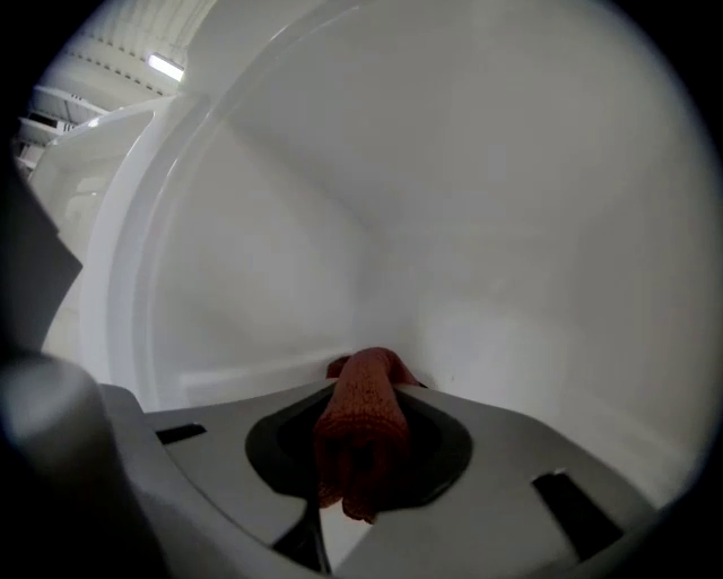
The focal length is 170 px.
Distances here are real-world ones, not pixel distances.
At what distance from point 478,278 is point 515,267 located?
0.034 meters

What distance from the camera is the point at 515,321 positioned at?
0.367 ft

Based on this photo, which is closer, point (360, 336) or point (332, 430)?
point (332, 430)

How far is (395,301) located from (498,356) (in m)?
0.103

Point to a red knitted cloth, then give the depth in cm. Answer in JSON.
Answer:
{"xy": [363, 437], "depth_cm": 5.3}

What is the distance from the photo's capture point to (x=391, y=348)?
0.508ft

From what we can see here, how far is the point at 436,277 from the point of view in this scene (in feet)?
0.472

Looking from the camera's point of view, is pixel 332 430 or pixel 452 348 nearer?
pixel 332 430

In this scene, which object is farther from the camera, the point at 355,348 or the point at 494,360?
the point at 355,348

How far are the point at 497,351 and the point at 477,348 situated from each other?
0.018 meters

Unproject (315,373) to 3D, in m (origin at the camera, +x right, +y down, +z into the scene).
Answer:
(-0.040, 0.073, 0.134)

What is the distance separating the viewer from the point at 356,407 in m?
0.062

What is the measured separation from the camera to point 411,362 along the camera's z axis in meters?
0.146

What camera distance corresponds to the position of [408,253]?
0.502 ft

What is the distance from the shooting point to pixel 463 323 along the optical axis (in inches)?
5.17

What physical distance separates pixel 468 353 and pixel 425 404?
8.3 cm

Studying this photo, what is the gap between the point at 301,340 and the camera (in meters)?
0.121

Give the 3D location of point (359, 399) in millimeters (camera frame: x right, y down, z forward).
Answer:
(-1, 49, 67)
